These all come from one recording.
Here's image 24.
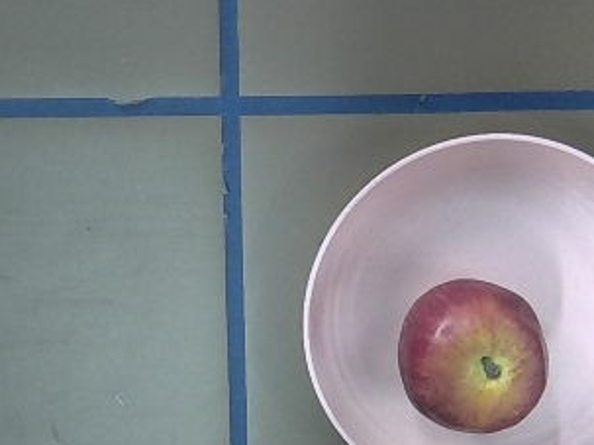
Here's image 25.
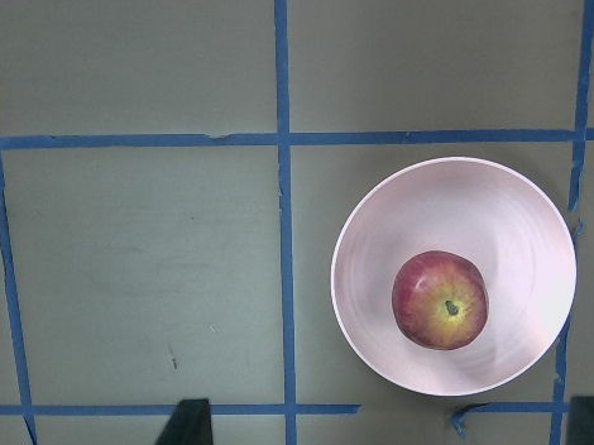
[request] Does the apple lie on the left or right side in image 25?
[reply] right
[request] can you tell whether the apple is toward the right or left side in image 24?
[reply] right
